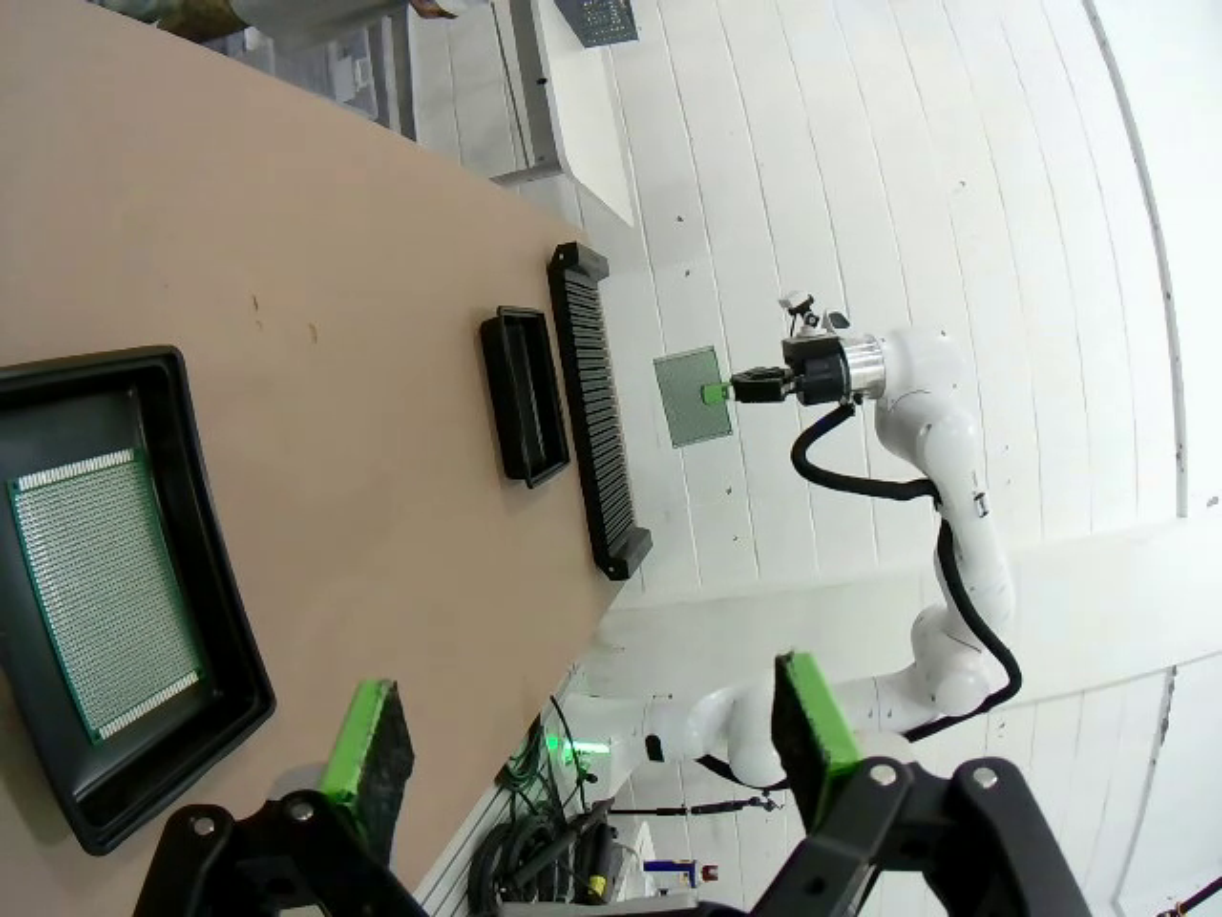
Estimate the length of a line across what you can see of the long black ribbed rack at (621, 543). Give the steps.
True size ≈ 47.4 cm
Edge pixels: (572, 242), (626, 578)
Size in pixels = √((626 − 572)² + (578 − 242)²) = 340 px
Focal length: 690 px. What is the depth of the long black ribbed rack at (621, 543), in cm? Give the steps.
Distance from the camera = focal length × true size ÷ size in pixels = 690 × 47.4 ÷ 340 = 96.2 cm
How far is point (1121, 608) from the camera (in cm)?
178.8
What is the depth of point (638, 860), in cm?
122.0
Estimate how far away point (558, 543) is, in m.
0.830
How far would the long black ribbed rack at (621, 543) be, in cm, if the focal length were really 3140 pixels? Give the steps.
Distance from the camera = focal length × true size ÷ size in pixels = 3140 × 47.4 ÷ 340 = 437.8 cm
